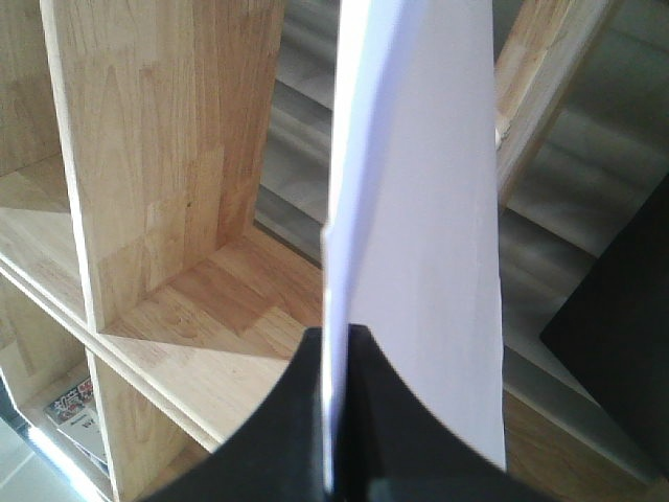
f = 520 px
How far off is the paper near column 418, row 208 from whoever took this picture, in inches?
I'd estimate 5.7 in.
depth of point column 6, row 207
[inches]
Somewhere near 30.5 in.
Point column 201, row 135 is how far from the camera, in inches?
About 24.2 in.
